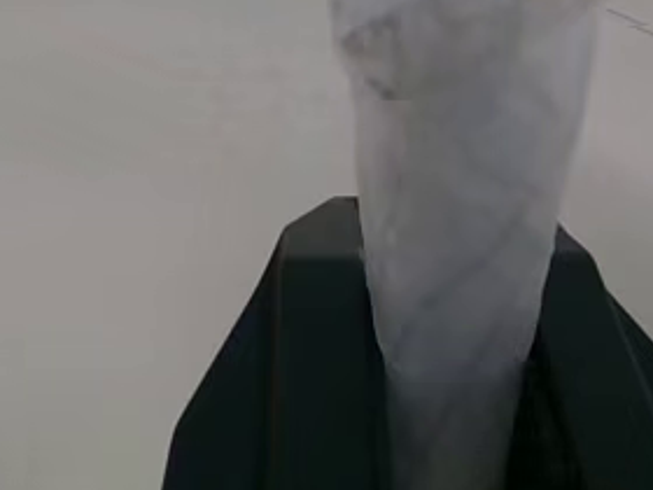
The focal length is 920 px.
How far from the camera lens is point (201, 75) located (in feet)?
0.755

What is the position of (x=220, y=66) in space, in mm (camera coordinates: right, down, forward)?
(-27, -46, 234)

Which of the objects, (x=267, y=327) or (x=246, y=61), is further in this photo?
(x=246, y=61)

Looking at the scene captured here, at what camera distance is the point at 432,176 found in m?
0.062

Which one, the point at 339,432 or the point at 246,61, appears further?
the point at 246,61

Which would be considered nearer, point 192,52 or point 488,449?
point 488,449

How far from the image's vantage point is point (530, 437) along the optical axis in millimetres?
66

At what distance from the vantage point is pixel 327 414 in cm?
6.1

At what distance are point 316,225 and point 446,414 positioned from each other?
0.018 m

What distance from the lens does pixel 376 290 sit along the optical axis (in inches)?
2.66

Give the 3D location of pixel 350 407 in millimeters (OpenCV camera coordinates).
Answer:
(2, 10, 61)

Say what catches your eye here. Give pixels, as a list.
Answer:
- wine glass [469, 113]

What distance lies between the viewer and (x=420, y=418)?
0.069 meters

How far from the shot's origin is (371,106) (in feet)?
0.204

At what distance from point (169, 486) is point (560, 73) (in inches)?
1.46

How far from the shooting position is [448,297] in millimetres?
65

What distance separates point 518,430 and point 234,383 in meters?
0.021
